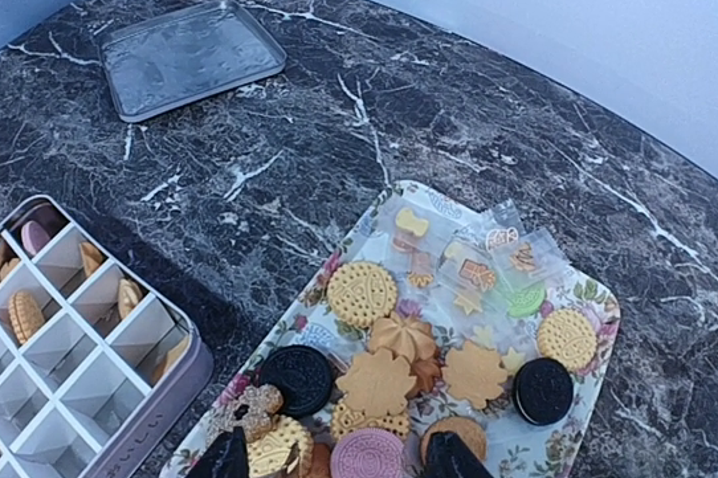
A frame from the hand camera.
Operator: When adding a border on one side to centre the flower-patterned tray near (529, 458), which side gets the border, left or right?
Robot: right
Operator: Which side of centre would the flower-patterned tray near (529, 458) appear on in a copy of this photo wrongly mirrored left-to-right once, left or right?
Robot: left
